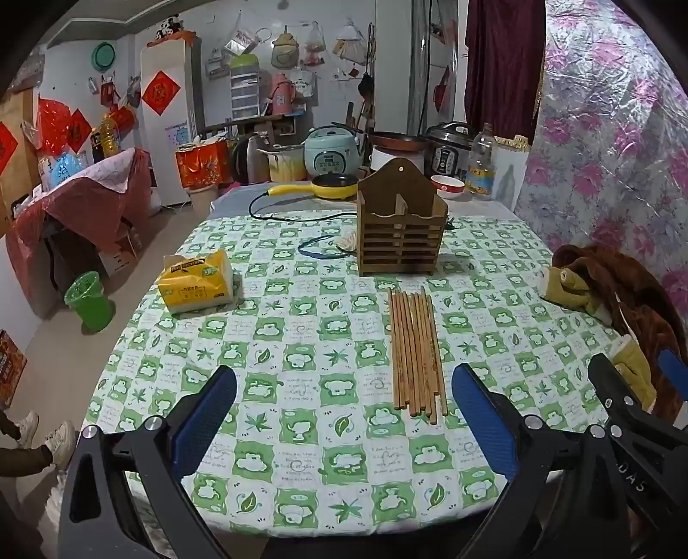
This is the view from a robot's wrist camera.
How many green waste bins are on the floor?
There is one green waste bin on the floor.
What is the distance between the camera and the brown slatted wooden utensil holder at pixel (402, 232)? Give it in centimetres.
41.9 cm
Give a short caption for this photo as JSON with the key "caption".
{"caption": "Robot grippers over a table with chopsticks and a wooden holder in a cluttered kitchen"}
Please tell me the depth of pixel (248, 329) as seen from the camera. Give it in centimetres.
36.7 cm
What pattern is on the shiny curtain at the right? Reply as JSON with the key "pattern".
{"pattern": "pink flowers on a silvery background"}
Is the distance from the camera to the small yellow electric frying pan at pixel (333, 186) greater than the distance to the spot at pixel (215, 344)?
Yep
How far apart, point to point, are pixel (310, 364) and the small yellow electric frying pan at pixel (333, 186)? Give it in centimetres.
58.2 cm
